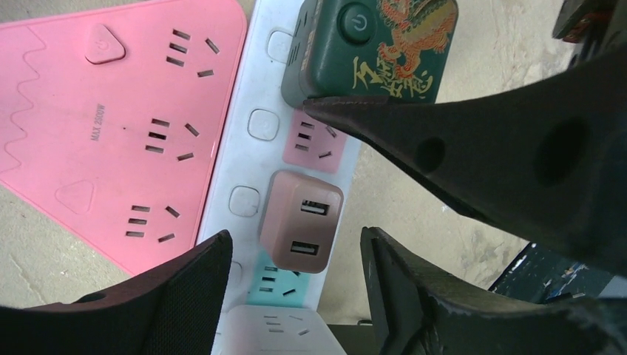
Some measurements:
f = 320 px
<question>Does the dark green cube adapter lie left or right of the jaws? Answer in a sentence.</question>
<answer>The lateral correction needed for the dark green cube adapter is to the right.</answer>
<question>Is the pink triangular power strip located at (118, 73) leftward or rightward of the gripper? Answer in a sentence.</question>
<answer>Relative to my fingers, the pink triangular power strip located at (118, 73) is on my left.</answer>
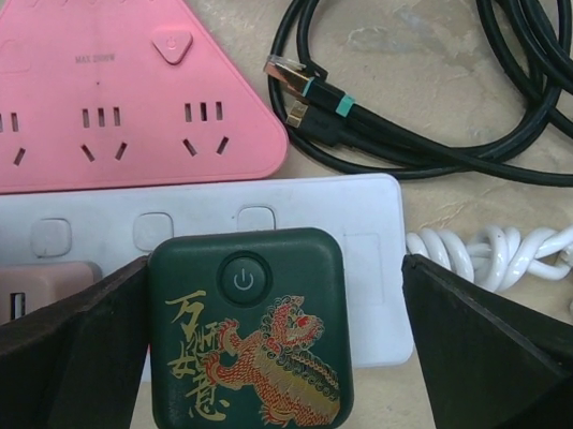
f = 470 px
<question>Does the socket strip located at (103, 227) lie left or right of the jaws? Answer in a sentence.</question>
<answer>The lateral correction needed for the socket strip located at (103, 227) is to the left.</answer>
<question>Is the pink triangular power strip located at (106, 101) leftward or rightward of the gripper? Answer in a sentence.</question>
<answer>Relative to my fingers, the pink triangular power strip located at (106, 101) is on my left.</answer>
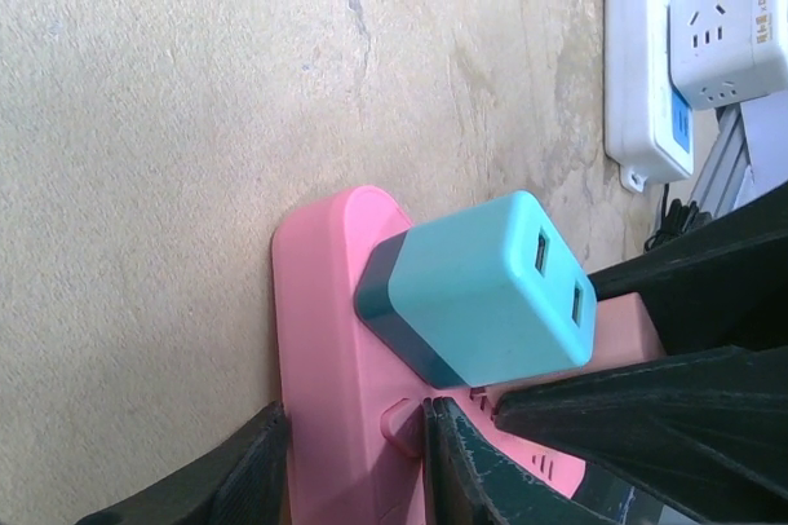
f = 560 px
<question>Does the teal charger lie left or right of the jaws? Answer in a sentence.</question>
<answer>The lateral correction needed for the teal charger is to the right.</answer>
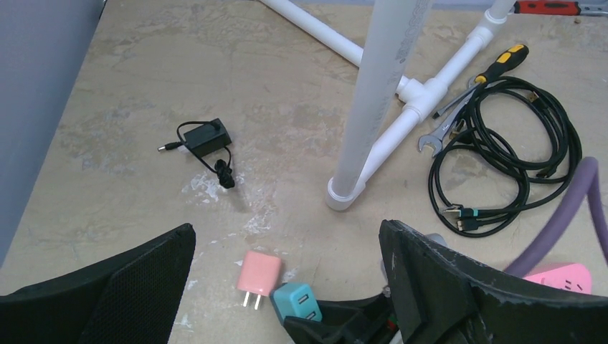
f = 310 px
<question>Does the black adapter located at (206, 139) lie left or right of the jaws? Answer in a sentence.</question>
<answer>The lateral correction needed for the black adapter located at (206, 139) is to the left.</answer>
